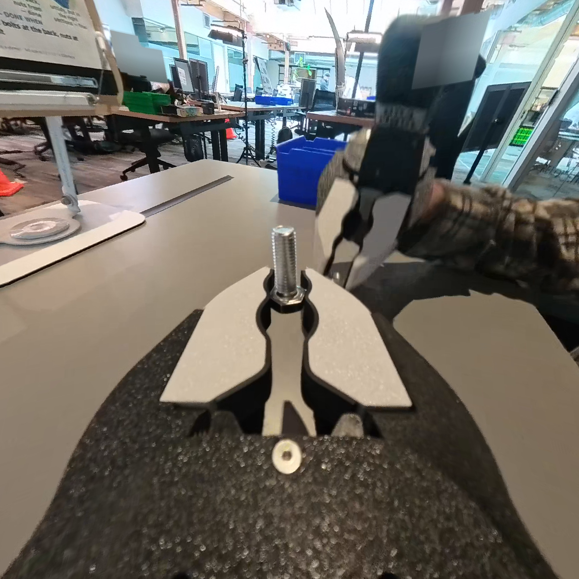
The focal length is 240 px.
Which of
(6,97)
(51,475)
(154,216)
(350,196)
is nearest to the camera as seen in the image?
(51,475)

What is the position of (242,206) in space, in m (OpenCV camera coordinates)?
(-0.094, -0.166, 0.488)

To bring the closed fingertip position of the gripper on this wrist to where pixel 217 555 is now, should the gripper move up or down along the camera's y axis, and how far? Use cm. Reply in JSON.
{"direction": "down", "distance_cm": 5.1}

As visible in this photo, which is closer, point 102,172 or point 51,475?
point 51,475

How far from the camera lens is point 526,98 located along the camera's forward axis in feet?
11.38

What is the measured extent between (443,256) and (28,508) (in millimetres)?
414

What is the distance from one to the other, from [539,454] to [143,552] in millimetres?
247

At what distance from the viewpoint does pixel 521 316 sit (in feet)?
0.94

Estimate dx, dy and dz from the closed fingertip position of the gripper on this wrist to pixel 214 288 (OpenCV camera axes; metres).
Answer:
(-0.086, 0.009, 0.137)

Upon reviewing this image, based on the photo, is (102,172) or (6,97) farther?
(102,172)

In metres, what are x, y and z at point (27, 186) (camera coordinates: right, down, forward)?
(-2.605, -1.024, 2.416)

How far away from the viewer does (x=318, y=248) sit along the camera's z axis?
203mm

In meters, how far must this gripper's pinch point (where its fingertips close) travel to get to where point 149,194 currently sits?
0.49

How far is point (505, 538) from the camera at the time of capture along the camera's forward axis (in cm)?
4.3

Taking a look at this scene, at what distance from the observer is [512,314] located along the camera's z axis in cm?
28.6

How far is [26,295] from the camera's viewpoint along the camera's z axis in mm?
249

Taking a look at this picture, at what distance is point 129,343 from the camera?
0.699 ft

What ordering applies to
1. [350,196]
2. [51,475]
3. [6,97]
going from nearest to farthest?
1. [51,475]
2. [350,196]
3. [6,97]

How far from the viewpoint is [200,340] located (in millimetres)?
80

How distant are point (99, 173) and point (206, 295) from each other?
3.71 meters

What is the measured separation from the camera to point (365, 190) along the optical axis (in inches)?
8.83

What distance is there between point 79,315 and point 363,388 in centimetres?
27.7

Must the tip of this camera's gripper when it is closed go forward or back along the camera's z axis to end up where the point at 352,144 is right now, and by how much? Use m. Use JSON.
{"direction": "forward", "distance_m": 0.074}

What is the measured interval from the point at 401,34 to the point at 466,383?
25.2cm

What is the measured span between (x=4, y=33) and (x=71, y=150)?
15.480 ft

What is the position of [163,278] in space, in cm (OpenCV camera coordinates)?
(-14.9, -1.3, 28.8)

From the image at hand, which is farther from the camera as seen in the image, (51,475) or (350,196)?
(350,196)
